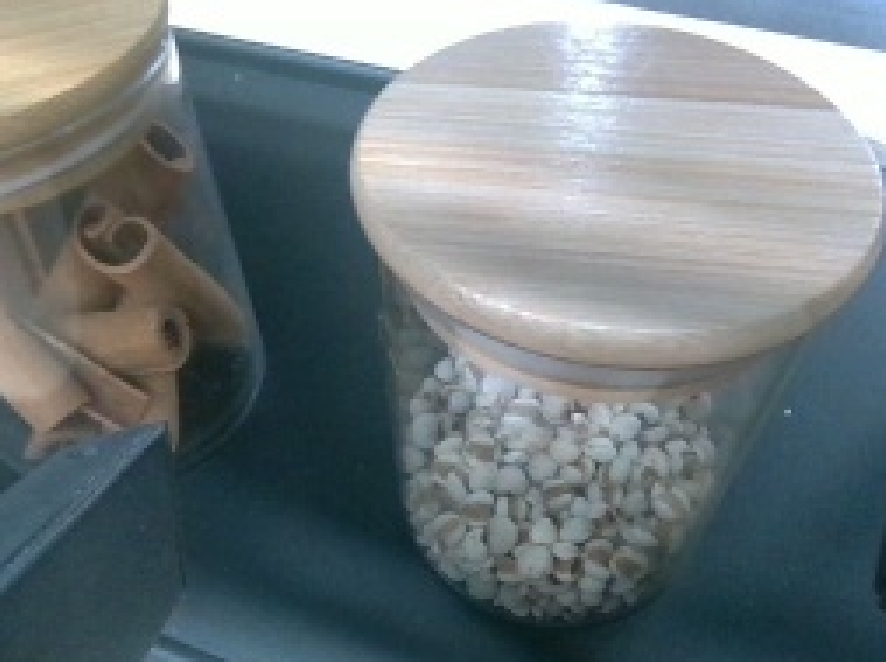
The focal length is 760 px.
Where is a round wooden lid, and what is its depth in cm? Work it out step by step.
Location: (618, 190)
Endpoints: (355, 197), (884, 197)
Size in pixels = 884 - 355 = 529 px
True size ≈ 6.4 cm
Distance = focal length * true size / size in pixels = 760 * 6.4 / 529 = 9.2 cm
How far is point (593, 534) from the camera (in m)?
0.123
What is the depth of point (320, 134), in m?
0.245
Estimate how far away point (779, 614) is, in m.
0.149
